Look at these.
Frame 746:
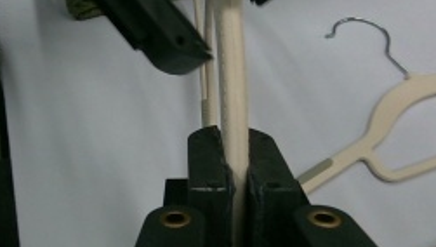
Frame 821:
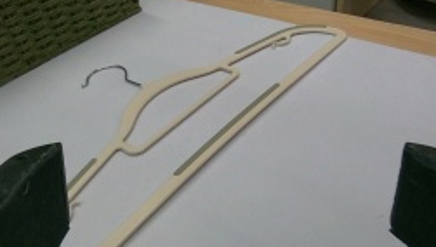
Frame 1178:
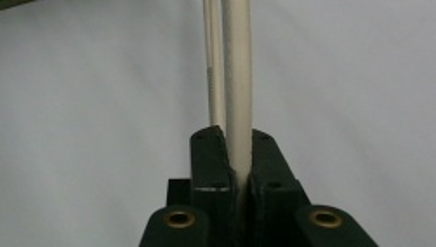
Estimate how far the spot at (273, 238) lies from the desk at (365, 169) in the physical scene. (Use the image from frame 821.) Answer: about 9.4 centimeters
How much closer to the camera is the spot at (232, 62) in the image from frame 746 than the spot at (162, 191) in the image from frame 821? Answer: 19.8 centimeters
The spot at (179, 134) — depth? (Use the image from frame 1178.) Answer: about 24.2 centimeters
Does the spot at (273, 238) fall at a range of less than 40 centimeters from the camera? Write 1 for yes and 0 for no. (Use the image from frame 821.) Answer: 1
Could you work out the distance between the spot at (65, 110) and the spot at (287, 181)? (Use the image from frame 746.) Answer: about 22.5 centimeters
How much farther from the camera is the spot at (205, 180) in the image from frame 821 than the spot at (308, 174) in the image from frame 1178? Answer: 6.6 centimeters
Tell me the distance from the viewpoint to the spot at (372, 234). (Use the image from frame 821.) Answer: about 24.8 centimeters
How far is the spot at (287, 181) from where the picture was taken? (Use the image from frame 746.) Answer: about 8.1 centimeters
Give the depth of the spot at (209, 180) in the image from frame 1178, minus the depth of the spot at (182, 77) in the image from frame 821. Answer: -32.9 centimeters
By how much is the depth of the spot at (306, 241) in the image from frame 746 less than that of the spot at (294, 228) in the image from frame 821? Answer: 19.0 centimeters
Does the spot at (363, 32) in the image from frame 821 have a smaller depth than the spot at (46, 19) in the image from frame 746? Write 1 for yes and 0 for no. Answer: 0
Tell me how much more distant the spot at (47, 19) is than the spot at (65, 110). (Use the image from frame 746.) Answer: about 6.1 centimeters
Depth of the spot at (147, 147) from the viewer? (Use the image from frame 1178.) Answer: about 23.4 centimeters
